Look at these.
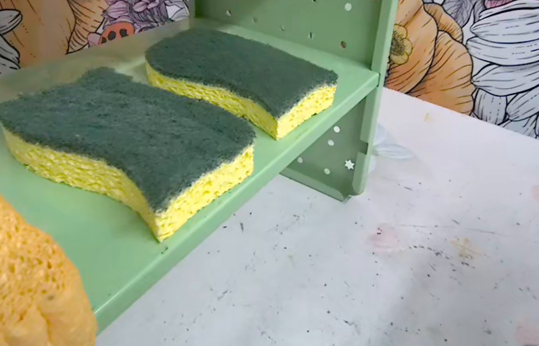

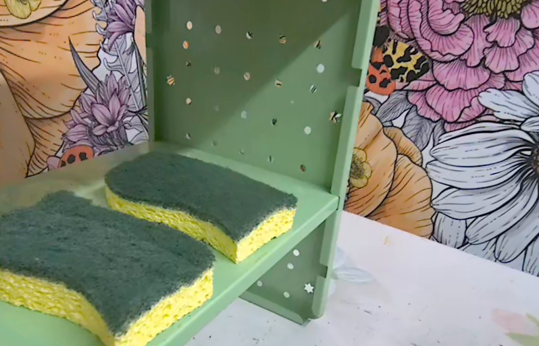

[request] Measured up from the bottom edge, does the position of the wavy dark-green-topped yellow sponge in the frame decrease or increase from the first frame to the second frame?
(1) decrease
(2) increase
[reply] (1) decrease
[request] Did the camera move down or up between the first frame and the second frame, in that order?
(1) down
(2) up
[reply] (2) up
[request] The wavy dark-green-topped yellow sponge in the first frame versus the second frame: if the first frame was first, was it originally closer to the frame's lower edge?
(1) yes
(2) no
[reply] (2) no
